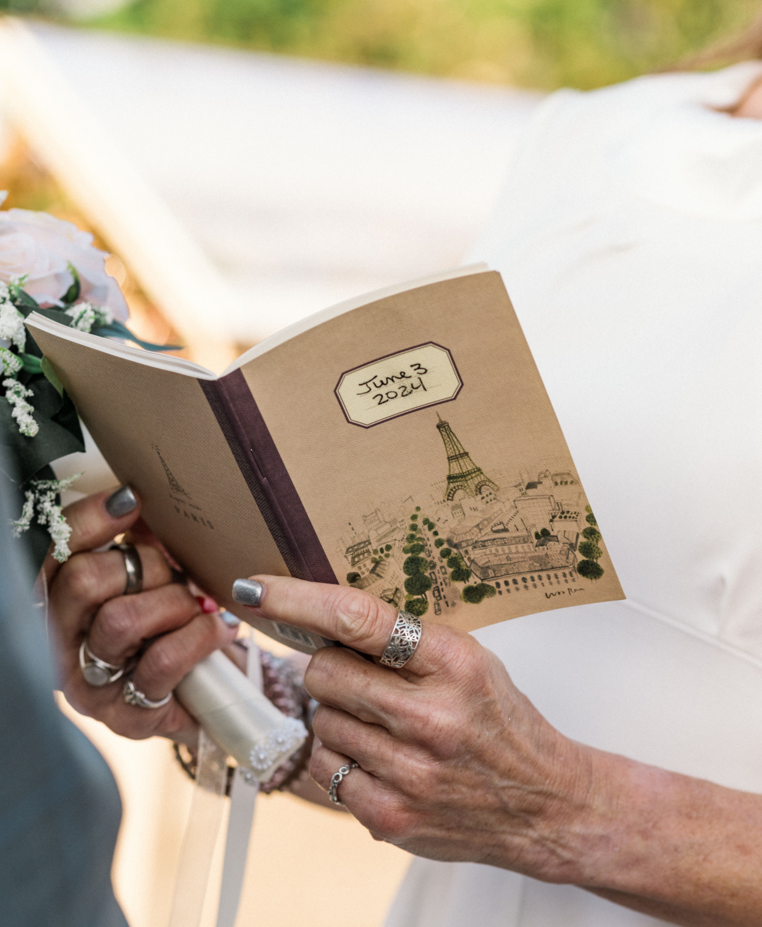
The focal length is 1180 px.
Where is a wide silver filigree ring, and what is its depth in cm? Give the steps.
Location: (402, 641)
Opposite edges: (391, 667), (414, 615)
Size in pixels = √((414 - 391)² + (667 - 615)²) = 57 px
Real size ≈ 2.2 cm
Depth = focal length · real size / size in pixels = 1180 · 2.2 / 57 = 45.5 cm
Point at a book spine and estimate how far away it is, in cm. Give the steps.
Location: (268, 478)
Opposite edges: (220, 379), (318, 581)
Size in pixels = √((318 - 220)² + (581 - 379)²) = 225 px
Real size ≈ 8.3 cm
Depth = focal length · real size / size in pixels = 1180 · 8.3 / 225 = 43.5 cm
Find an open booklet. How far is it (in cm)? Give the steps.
Location: (355, 455)
Opposite edges: (73, 400), (587, 502)
Size in pixels = √((587 - 73)² + (502 - 400)²) = 524 px
Real size ≈ 20.0 cm
Depth = focal length · real size / size in pixels = 1180 · 20.0 / 524 = 45.0 cm
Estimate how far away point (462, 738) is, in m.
0.458
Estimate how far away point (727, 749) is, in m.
0.526
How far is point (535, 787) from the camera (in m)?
0.480
